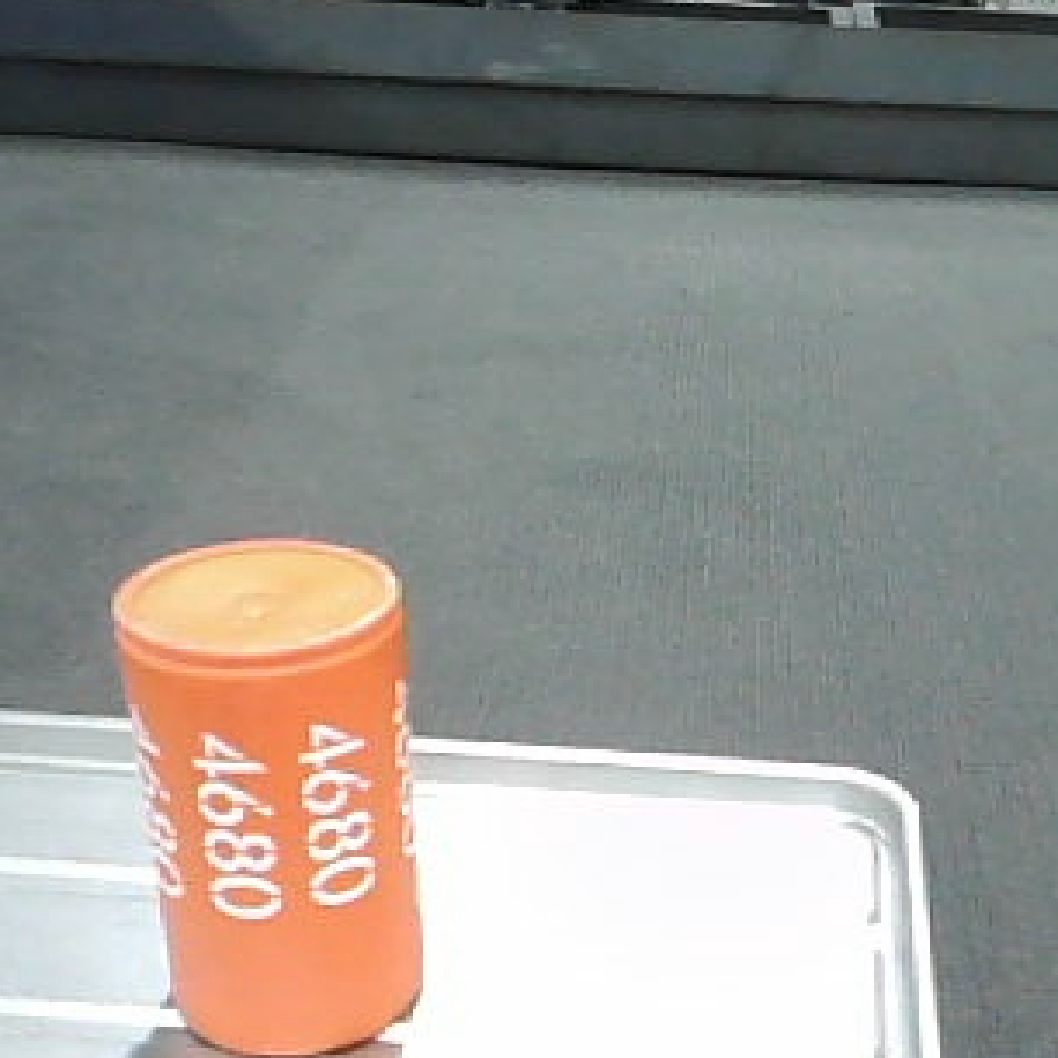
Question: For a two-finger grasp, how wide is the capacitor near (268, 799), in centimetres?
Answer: 4 cm

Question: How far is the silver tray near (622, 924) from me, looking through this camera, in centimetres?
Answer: 34 cm

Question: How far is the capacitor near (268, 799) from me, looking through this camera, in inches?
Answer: 11 in

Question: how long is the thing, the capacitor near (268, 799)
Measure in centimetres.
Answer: 9 cm

